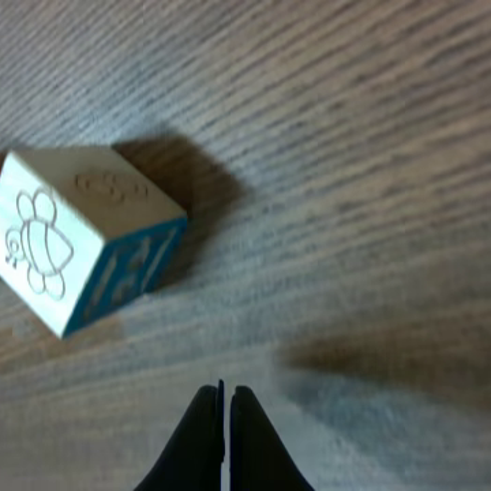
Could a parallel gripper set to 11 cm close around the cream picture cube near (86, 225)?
Yep.
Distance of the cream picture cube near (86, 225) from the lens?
Approximately 8 cm.
